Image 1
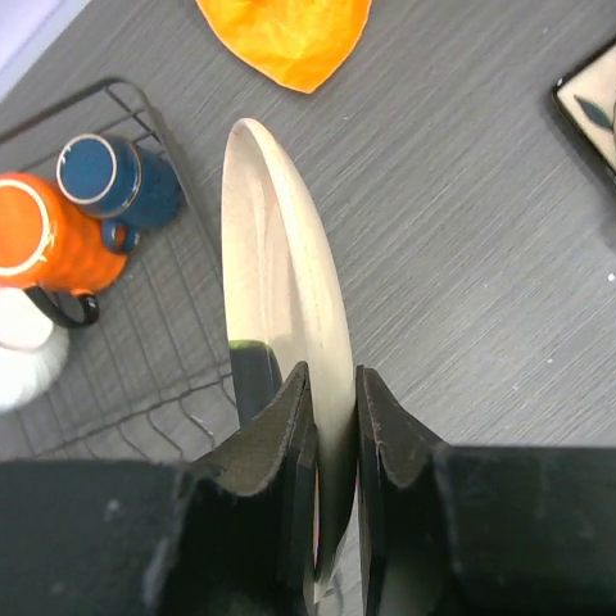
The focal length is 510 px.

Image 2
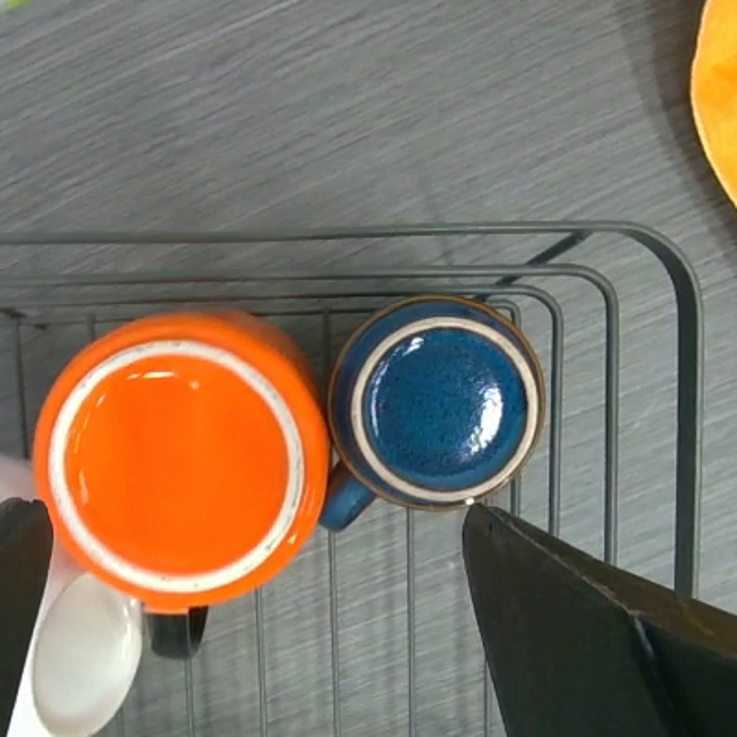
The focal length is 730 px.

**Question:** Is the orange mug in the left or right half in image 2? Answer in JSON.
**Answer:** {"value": "left"}

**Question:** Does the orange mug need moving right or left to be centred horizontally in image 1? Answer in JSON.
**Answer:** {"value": "right"}

